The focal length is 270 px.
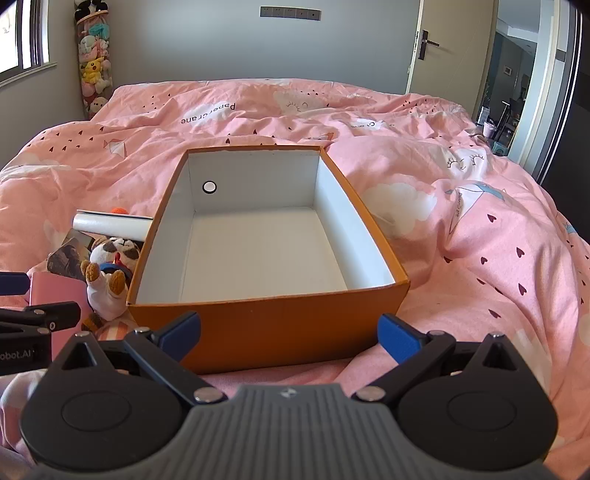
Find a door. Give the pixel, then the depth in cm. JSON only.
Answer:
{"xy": [454, 48], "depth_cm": 148.9}

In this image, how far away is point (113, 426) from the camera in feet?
0.13

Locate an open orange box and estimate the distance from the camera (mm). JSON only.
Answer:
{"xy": [266, 325], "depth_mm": 201}

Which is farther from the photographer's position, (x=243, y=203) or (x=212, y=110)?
(x=212, y=110)

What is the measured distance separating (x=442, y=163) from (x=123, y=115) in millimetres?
1107

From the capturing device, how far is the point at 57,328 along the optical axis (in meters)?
0.13

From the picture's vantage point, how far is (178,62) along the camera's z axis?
1.60m

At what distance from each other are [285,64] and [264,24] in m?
0.37

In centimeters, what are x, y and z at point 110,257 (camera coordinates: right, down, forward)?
(-19.3, 1.0, 25.4)

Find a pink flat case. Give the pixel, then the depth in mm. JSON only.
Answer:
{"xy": [55, 292], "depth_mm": 211}

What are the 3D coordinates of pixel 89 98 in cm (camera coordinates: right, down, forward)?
(-153.9, -115.4, 147.1)

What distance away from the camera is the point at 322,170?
0.42 metres

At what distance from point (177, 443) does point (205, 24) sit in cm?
224.6

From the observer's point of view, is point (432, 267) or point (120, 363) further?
point (432, 267)

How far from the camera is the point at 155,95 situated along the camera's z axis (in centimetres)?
95.5

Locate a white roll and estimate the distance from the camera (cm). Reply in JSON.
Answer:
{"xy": [111, 225], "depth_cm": 29.6}

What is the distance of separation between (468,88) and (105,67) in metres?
2.98

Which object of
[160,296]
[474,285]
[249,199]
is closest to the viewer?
[160,296]

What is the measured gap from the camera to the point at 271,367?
24.7cm

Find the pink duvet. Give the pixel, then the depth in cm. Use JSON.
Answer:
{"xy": [461, 222], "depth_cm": 33.7}

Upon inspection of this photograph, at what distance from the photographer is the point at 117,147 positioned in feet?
1.89

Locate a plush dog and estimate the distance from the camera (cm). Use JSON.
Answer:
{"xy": [107, 278], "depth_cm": 21.9}

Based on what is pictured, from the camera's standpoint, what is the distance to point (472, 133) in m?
0.87
